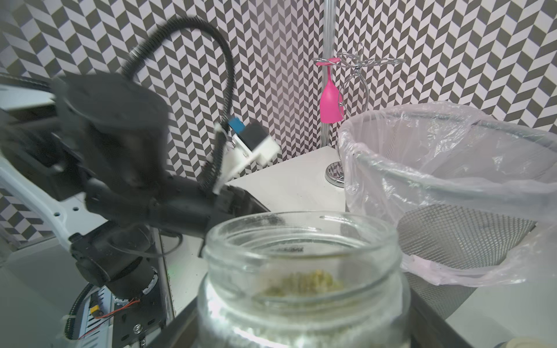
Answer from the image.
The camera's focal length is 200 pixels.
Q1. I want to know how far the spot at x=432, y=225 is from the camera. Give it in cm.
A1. 17.1 cm, roughly.

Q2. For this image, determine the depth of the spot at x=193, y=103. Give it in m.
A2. 0.580 m.

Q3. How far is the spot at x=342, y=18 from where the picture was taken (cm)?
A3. 68.7 cm or so.

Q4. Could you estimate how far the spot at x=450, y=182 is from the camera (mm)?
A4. About 146 mm.

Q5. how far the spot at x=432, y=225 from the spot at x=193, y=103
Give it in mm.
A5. About 634 mm, straight-line.

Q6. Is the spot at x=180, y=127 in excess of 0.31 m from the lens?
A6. Yes

